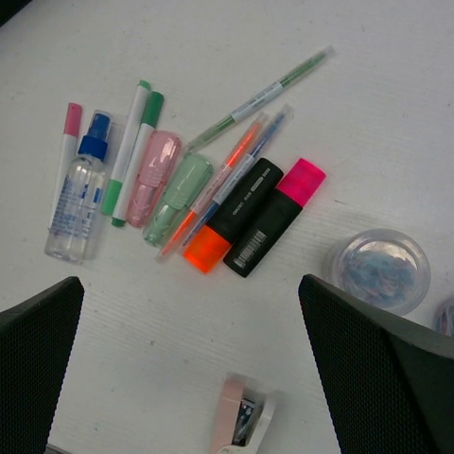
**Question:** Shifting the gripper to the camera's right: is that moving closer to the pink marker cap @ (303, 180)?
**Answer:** yes

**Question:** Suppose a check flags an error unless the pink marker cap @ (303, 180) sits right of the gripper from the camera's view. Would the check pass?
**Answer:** yes

